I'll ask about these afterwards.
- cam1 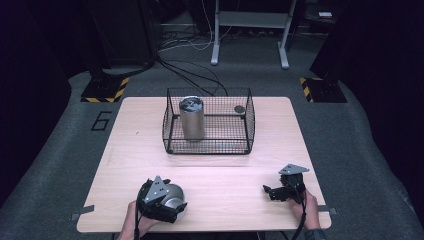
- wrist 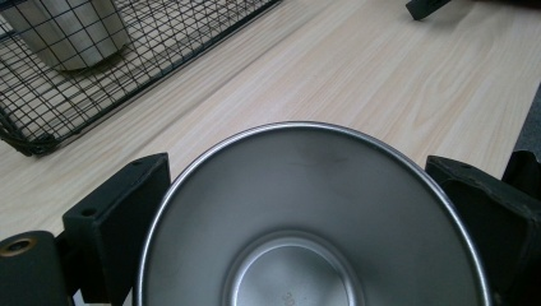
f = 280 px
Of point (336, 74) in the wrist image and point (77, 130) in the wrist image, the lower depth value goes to point (77, 130) in the wrist image.
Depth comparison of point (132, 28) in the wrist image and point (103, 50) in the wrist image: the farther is point (132, 28) in the wrist image.
